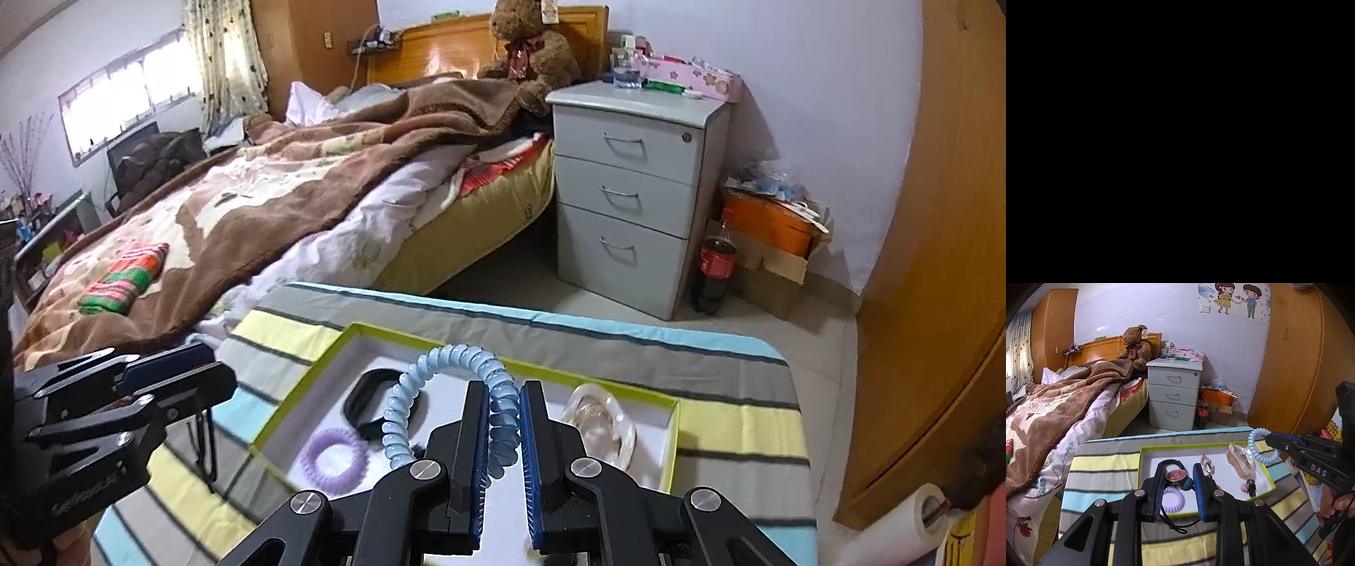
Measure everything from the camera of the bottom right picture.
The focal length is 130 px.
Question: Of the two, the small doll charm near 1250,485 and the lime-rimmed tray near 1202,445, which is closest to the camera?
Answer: The small doll charm.

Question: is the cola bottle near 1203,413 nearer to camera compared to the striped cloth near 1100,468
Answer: No.

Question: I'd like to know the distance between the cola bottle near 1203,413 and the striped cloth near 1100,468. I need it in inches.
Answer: 38.7 in.

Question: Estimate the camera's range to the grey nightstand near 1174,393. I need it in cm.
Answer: 97.4 cm.

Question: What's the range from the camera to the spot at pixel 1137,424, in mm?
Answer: 1200 mm.

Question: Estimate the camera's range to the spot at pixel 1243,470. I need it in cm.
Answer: 25.3 cm.

